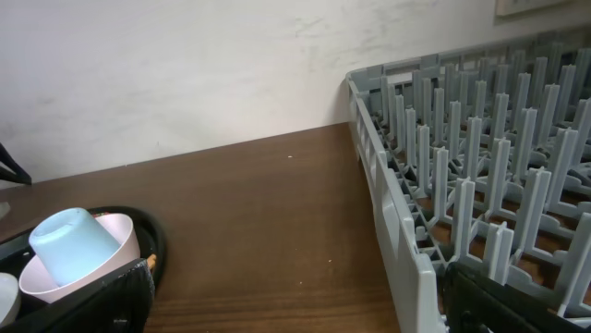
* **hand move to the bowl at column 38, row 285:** Left: 27.7 cm, then down: 18.0 cm, then forward: 16.5 cm
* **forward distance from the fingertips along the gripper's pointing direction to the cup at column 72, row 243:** 18.8 cm
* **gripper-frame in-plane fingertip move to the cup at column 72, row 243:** Left: 24.4 cm, then down: 14.3 cm
